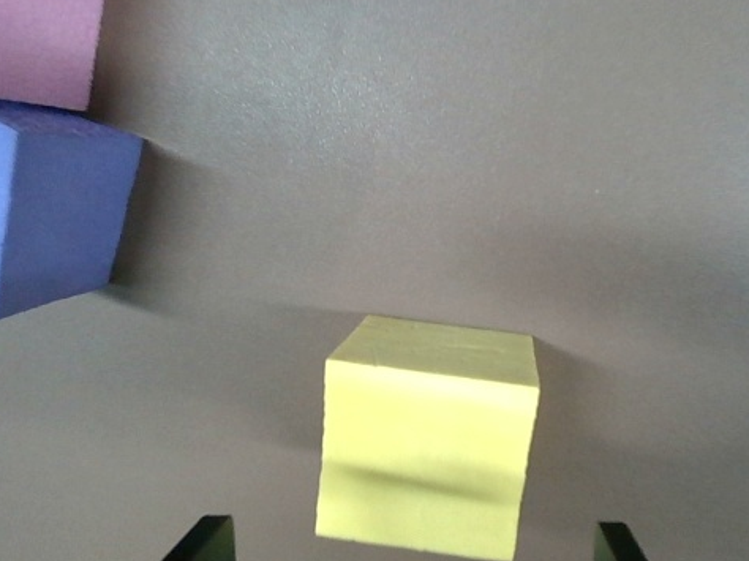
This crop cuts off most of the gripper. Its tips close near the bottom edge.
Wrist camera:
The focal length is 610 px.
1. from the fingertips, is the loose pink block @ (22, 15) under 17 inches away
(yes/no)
yes
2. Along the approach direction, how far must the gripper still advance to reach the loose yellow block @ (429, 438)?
~0.9 inches
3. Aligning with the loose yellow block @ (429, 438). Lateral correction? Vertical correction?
0.1 inches right / 1.0 inches up
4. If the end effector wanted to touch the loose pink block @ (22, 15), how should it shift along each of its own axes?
4.9 inches left / 6.1 inches up / 1.5 inches forward
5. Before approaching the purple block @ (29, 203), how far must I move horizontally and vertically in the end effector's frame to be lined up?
4.7 inches left / 3.8 inches up
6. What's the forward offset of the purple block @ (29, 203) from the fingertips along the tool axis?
~1.2 inches
